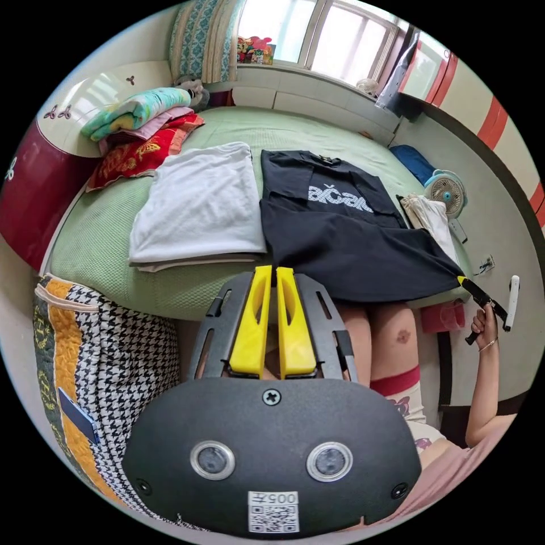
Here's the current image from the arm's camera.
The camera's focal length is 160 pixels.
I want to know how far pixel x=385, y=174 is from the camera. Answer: ~67.7 centimeters.
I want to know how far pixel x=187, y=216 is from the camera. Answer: ~28.6 centimeters.
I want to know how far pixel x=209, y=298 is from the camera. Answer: ~30.9 centimeters.
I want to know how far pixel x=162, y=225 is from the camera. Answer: ~26.0 centimeters.
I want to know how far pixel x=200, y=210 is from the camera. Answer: ~29.8 centimeters.
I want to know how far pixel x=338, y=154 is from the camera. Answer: ~64.1 centimeters.
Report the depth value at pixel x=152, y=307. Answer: ~28.8 centimeters.
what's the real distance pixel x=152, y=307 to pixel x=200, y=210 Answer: ~23.8 centimeters.
